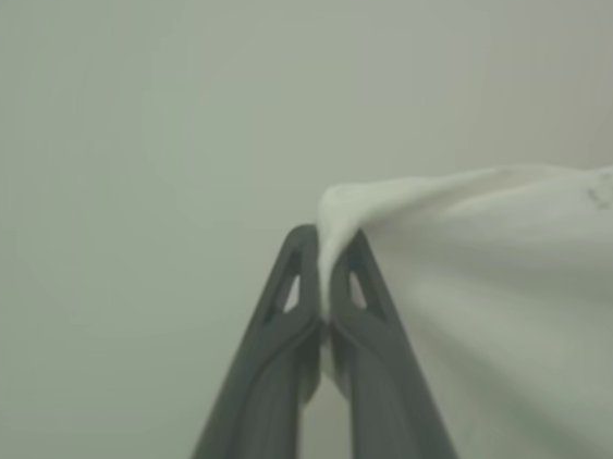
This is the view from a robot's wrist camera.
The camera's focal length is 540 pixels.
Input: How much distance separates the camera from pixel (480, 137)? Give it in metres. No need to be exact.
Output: Roughly 0.26 m.
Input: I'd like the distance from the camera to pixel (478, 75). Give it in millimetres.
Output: Somewhere near 267 mm.
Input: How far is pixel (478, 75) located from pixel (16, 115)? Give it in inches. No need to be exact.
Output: Roughly 9 in in a straight line.
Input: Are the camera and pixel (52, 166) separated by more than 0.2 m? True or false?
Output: true
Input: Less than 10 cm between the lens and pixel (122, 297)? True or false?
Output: false
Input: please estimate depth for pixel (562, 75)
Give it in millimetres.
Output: 265 mm or so.
